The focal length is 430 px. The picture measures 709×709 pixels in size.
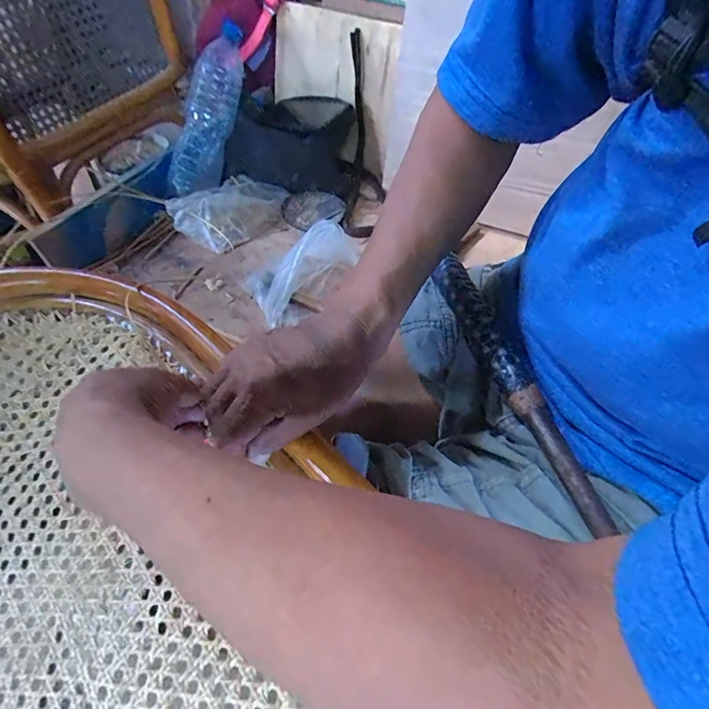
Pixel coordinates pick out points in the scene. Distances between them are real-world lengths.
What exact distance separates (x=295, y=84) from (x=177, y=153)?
0.24 m

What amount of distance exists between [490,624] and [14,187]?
0.91 meters

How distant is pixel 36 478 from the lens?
0.34m

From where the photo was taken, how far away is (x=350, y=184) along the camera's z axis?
769mm

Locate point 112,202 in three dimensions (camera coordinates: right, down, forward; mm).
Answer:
(-346, -217, 616)

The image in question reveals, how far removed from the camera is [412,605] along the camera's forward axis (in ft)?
0.33

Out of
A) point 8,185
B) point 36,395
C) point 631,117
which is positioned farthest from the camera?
point 8,185

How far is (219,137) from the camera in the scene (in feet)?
2.35

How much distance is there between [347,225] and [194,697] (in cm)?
59.8

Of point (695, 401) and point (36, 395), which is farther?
point (36, 395)

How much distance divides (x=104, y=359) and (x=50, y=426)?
6.8cm

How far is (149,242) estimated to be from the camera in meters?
0.69

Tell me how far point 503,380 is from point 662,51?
0.20 meters

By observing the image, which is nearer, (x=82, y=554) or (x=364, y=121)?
(x=82, y=554)

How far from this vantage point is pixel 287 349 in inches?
10.32

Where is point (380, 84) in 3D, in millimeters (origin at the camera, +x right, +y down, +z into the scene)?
(43, -441, 704)

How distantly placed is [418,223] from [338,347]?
0.11 metres

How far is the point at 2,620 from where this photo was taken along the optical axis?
1.018 feet

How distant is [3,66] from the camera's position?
0.67 metres

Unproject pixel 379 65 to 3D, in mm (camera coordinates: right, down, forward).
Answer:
(41, -463, 691)

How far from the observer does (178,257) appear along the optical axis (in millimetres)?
664

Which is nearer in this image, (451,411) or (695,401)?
(695,401)

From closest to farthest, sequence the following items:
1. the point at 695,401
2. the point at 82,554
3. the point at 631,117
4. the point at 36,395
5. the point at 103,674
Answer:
the point at 695,401 < the point at 631,117 < the point at 103,674 < the point at 82,554 < the point at 36,395
